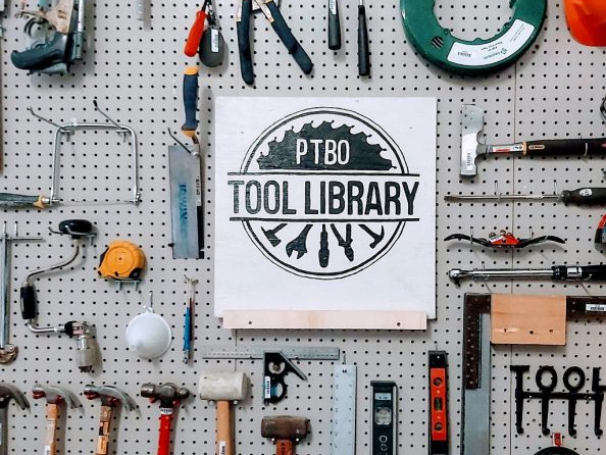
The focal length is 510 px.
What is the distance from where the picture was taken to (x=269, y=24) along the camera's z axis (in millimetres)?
1323

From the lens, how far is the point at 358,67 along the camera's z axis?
1.31m

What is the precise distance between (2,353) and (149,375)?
1.28 ft

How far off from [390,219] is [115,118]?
0.77m

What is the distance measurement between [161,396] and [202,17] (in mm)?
964

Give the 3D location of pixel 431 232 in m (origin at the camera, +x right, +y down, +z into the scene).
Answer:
(0.33, 0.01, 1.32)

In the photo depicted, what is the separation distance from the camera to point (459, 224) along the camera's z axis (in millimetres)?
1325

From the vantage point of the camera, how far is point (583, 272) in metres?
1.26

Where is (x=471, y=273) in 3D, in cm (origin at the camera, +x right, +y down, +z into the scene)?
(43, 12, 130)

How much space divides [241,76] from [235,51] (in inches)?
2.6

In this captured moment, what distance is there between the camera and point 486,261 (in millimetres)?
1322

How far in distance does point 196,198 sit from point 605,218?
1048mm

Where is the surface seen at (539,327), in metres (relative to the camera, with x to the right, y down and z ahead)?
(0.60, 0.26, 1.28)

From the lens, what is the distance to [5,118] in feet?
4.55

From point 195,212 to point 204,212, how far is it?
0.09 ft

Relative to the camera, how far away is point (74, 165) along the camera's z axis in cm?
138

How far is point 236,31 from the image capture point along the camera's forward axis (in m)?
1.33

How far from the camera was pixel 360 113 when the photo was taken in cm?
132
